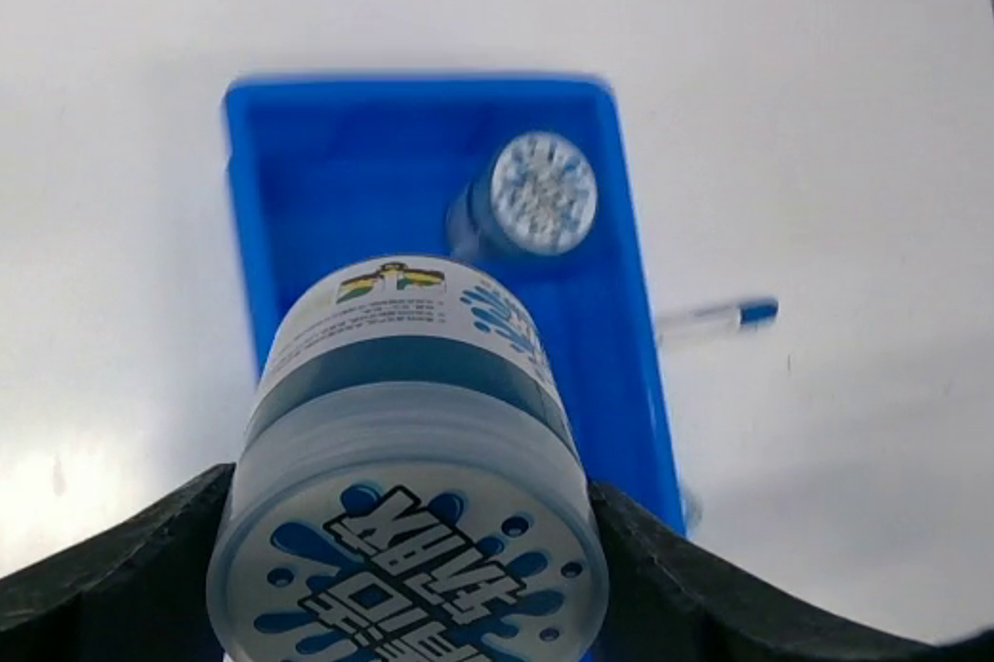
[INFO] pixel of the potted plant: Not in this picture.
[INFO] fingertips to the blue tray located at 311,193 along approach axis: 27.4 cm.
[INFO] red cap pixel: Not in frame.
